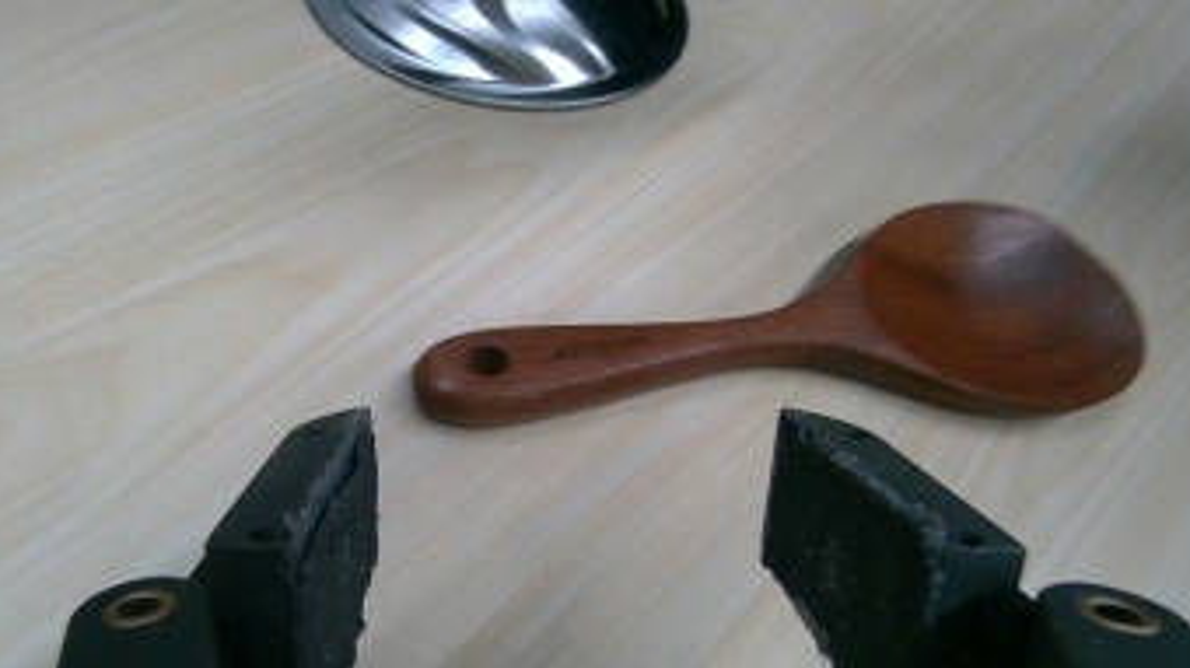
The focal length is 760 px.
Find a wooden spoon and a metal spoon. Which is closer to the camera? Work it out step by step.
Wooden spoon: at (974, 316), depth: about 22.2 cm
Metal spoon: at (505, 54), depth: about 26.2 cm
Compare the depths: 22.2 < 26.2
Answer: wooden spoon
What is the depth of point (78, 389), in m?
0.176
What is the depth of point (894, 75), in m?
0.300
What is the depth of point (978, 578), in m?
0.070
